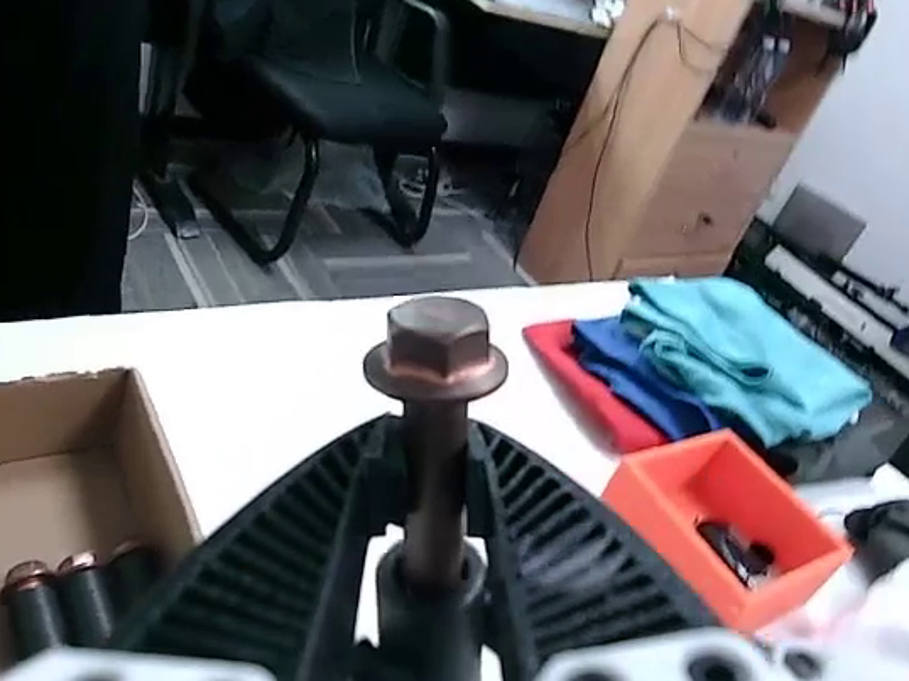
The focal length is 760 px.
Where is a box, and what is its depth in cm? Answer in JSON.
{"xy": [680, 485], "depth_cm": 49.5}
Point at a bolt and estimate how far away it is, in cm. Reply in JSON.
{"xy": [436, 364], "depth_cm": 11.0}
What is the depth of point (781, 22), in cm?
175.8
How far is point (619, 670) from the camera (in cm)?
7.0
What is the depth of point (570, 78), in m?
2.455
